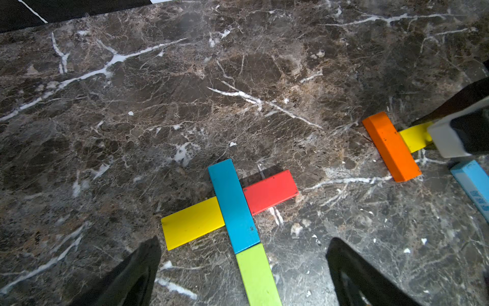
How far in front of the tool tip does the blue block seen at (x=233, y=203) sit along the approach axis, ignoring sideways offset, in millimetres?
Estimated 78 mm.
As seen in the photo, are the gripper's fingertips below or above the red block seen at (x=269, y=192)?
In the photo, the gripper's fingertips are below the red block seen at (x=269, y=192).
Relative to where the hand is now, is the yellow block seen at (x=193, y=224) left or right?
I'm going with left.
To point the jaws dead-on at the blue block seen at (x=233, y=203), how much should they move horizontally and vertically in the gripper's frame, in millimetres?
Move 8 mm to the left and 46 mm down.
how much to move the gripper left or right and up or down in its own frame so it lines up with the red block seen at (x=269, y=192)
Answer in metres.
In the end effector's frame, pointing the fingers straight at the red block seen at (x=269, y=192) calls for a shift of 0.033 m to the right and 0.041 m down.
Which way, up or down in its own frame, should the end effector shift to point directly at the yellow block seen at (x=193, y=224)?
It's down.
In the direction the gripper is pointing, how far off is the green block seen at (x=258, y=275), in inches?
1.4 in.
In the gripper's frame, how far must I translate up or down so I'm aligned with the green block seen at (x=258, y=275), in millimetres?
Go 93 mm down.
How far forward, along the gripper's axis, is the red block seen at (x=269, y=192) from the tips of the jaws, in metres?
Looks like 0.090 m.
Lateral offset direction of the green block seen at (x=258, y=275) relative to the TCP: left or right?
Right, as far as I can tell.
